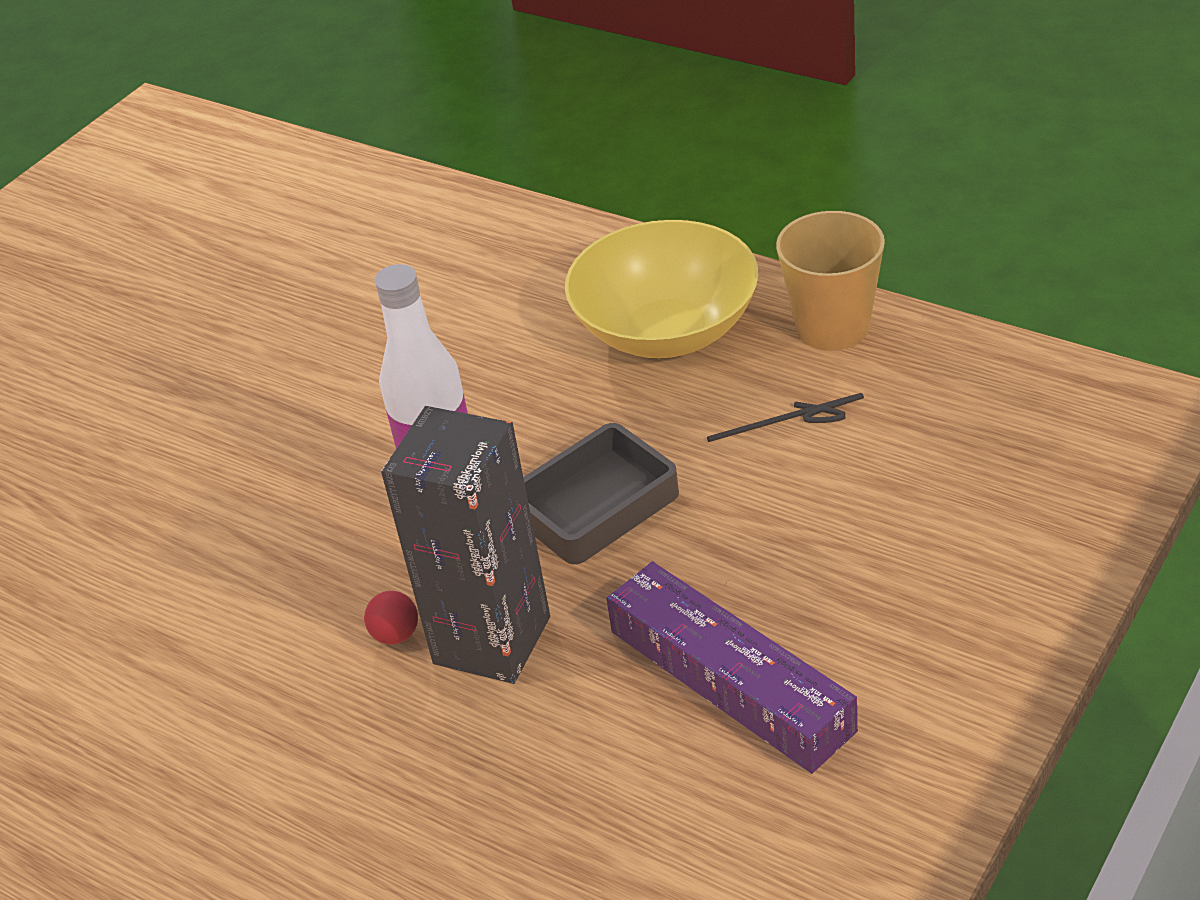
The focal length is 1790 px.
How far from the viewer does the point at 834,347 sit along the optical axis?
1.519m

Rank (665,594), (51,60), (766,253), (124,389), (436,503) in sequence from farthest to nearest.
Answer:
(51,60) → (766,253) → (124,389) → (665,594) → (436,503)

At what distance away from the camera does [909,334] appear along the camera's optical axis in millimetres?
1527

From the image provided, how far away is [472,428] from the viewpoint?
1.202 metres

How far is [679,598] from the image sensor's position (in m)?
1.283

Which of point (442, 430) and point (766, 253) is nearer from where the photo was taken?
point (442, 430)

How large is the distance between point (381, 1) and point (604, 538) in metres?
2.260

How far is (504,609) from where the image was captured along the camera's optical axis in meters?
1.249

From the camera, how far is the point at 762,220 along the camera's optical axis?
2.758 m

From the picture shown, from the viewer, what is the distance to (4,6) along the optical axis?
3556 millimetres

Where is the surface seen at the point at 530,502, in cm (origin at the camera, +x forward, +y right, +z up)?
(142.3, -5.5, -4.2)

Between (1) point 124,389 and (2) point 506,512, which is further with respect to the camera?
(1) point 124,389

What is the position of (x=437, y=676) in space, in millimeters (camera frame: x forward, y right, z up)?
(1307, -118, -165)

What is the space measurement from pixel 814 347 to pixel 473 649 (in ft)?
1.420

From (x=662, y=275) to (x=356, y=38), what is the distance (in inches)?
73.97

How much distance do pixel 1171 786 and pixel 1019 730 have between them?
0.810 ft

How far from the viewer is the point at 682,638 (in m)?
1.255
